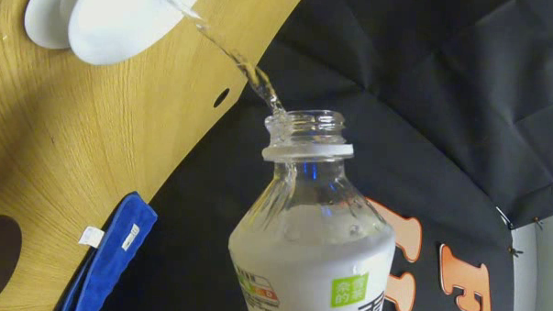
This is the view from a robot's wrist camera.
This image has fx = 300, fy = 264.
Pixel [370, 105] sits 31.3 in from the camera.
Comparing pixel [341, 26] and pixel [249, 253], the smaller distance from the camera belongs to pixel [249, 253].
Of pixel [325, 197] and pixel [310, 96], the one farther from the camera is pixel [310, 96].
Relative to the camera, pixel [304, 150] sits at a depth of 3.5 in.
